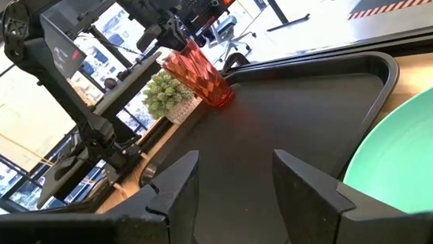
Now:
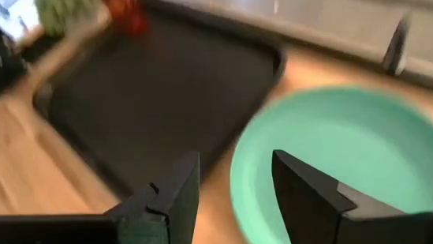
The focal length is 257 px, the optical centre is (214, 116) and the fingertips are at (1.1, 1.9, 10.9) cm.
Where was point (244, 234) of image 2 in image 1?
out of view
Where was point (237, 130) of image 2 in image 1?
[341, 166]
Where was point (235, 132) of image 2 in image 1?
[340, 168]
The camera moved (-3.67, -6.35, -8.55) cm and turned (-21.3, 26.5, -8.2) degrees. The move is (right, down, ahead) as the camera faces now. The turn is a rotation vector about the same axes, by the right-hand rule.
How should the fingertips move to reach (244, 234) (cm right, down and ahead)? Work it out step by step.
In image 1: out of view, so can't triangulate
Depth by eye ≈ 28.2 cm
Right of the camera ≈ 3.3 cm
Down from the camera ≈ 13.1 cm
From the fingertips = (right, down, depth) − fingertips = (3.3, 13.1, 28.2) − (1.1, 1.9, 10.9) = (2.2, 11.2, 17.3) cm
Would the fingertips close on that exact spot? no
